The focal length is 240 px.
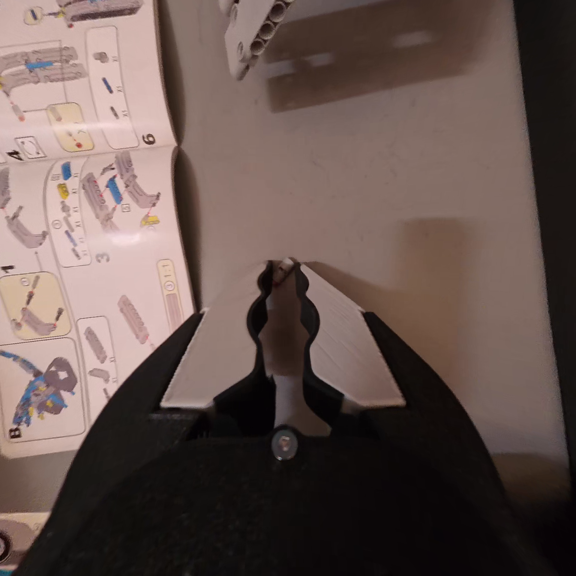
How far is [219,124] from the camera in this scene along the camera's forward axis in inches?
6.16

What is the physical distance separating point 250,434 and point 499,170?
0.764ft

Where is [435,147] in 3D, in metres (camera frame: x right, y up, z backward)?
(0.097, 0.092, -0.158)

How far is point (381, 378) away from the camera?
0.070m

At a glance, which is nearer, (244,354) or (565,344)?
(244,354)

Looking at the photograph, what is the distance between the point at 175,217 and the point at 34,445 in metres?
0.165

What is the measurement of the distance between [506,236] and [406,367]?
0.148m

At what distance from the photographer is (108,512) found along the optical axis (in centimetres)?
4.2

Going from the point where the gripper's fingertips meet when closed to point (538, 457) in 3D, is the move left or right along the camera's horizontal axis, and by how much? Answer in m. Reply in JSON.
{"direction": "right", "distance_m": 0.161}

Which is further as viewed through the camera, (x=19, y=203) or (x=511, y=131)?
(x=511, y=131)

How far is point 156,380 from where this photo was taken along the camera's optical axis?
6.9 centimetres

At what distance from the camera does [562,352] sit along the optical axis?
0.153 m

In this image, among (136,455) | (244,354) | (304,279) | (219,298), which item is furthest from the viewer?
(304,279)

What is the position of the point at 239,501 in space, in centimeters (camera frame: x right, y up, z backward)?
(-0.9, -3.9, -4.4)

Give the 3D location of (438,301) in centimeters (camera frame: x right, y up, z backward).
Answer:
(9.8, -0.9, -15.7)

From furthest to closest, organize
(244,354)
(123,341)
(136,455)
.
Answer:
(123,341) > (244,354) > (136,455)

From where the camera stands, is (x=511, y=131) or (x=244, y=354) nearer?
(x=244, y=354)

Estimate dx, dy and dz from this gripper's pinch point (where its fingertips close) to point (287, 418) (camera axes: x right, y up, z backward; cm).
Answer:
(0.0, -9.8, -0.1)

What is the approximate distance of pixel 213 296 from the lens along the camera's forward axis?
6.09 inches

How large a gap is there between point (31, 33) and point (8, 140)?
6.5cm

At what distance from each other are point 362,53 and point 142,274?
19.9 cm

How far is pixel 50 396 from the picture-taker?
5.81 inches

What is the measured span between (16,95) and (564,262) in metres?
0.341

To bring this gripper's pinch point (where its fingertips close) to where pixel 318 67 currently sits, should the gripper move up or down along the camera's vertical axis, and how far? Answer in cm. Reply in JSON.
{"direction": "up", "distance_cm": 13.0}

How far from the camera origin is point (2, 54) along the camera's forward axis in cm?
14.1

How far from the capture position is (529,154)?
15.9 cm

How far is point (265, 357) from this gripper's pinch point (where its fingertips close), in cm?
6.1
